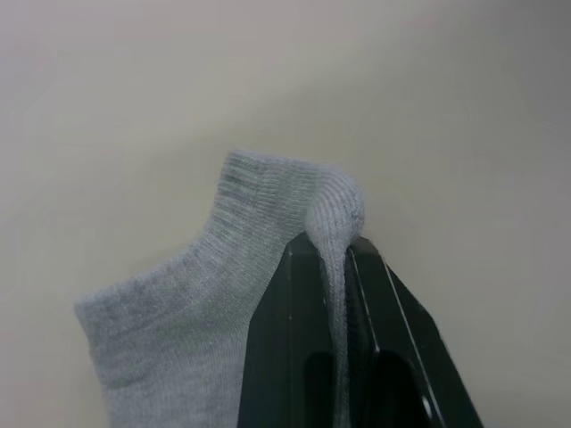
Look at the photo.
The small light grey sock at (179, 304) lies at a distance from the surface at (240, 152) of about 0.05 meters.
The additional distance from the camera to the small light grey sock at (179, 304), beyond the surface at (439, 342), is 0.03 meters.
The z-distance from the camera to the surface at (98, 310) is 0.09 meters.
The distance separating the surface at (353, 394) and the surface at (439, 342) is roughly 0.02 meters.
Relative to the camera, the surface at (228, 157) is deeper than the surface at (353, 394) by 0.04 meters.
The surface at (150, 386) sits 0.09 meters from the camera.
